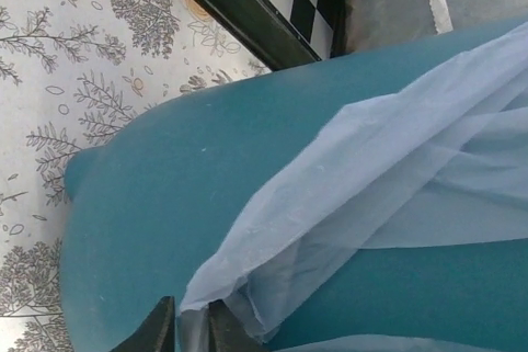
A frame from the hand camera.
Laterally, the checkered board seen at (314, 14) lies away from the gripper tips by 10.2cm to the right.
Counting only the direction the gripper points, the checkered board is ahead of the jaw tips by 33.2cm.
